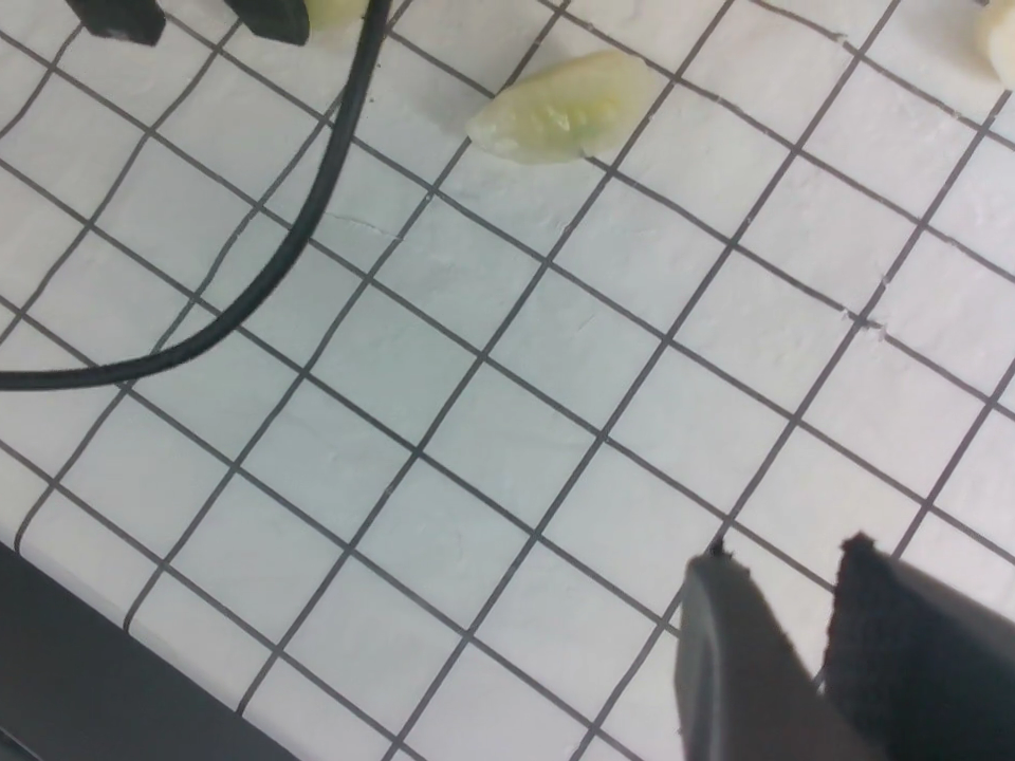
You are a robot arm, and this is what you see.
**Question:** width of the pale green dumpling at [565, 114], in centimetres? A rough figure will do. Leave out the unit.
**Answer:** 3

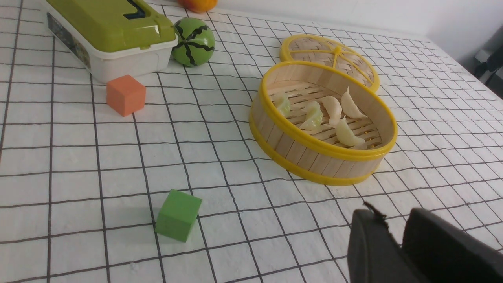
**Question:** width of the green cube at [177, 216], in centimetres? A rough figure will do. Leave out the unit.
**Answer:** 4

